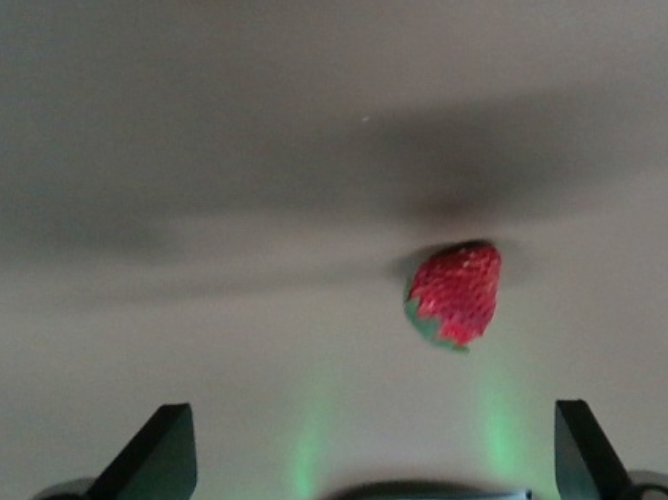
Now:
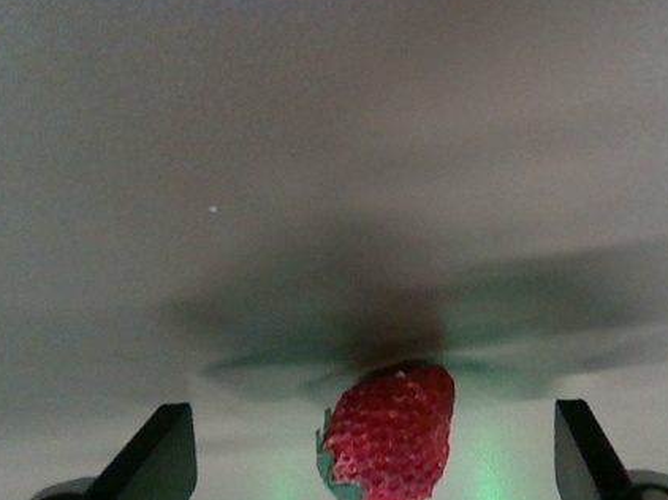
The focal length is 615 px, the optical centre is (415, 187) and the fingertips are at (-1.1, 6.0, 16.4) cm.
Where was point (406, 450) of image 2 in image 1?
[470, 295]
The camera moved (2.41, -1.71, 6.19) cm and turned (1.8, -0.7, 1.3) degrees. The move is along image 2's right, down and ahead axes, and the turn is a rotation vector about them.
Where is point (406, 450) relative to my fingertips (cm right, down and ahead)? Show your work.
Match in image 1: (470, 295)
Lens distortion: small
Without the rotation = (470, 295) rotated by (-1.8, 0.7, -1.3) degrees = (481, 314)
Shift in y = 314 − 450 = -136 px
Pixels from centre = 314 − 187 = 127 px
Depth = (focal length × move down − pixels from centre × move ahead) / shift = (615 × (-1.71) − 127 × 6.19) / (-136) = (-1051.65 − 786.13) / (-136) = -1837.78 / (-136) = 13.5 cm
Right of the camera = (x − centre x) × depth / focal length = (406 − 415) × 13.5 / 615 = -0.2 cm
Down from the camera = (y − centre y) × depth / focal length = (450 − 187) × 13.5 / 615 = 5.8 cm
Offset = (right, down, depth) − fingertips = (-0.2, 5.8, 13.5) − (-1.1, 6.0, 16.4) = (0.9, -0.2, -2.9) cm
Is that point where the fingertips would close? maybe
